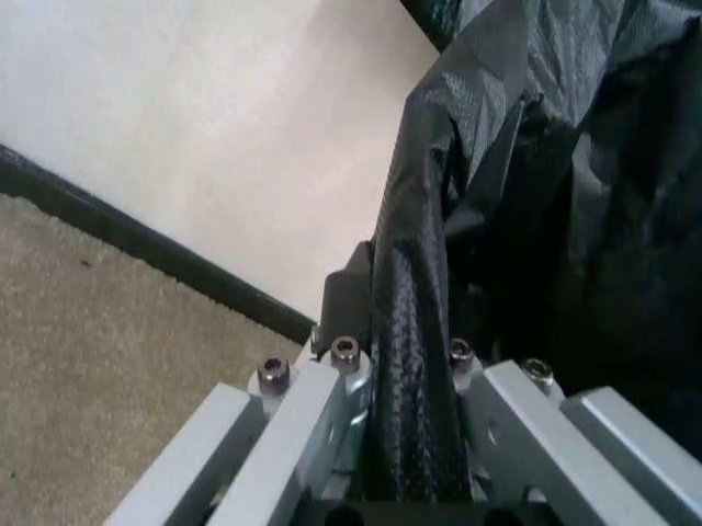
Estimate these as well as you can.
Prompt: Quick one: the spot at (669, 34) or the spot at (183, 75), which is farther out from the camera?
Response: the spot at (183, 75)

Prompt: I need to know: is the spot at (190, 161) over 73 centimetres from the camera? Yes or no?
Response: no

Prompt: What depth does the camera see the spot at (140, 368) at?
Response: 41 centimetres

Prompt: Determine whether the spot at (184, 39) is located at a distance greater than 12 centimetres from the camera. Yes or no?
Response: yes

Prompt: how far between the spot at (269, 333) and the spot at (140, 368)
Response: 19 centimetres

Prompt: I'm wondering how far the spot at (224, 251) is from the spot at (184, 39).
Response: 21 centimetres

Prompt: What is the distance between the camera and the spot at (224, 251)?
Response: 46 centimetres

